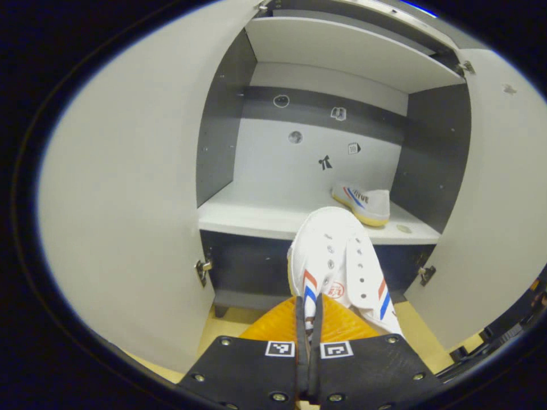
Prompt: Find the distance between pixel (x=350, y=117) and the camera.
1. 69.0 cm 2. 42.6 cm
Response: 2

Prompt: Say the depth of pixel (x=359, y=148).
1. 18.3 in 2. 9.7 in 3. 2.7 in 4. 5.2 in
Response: 1

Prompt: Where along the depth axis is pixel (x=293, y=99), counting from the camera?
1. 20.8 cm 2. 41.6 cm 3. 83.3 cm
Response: 2

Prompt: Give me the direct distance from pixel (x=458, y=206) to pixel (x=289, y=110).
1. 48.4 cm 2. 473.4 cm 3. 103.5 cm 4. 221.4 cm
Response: 1

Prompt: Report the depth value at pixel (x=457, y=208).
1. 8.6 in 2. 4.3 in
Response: 1

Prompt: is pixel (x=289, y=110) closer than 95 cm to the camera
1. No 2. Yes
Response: 2

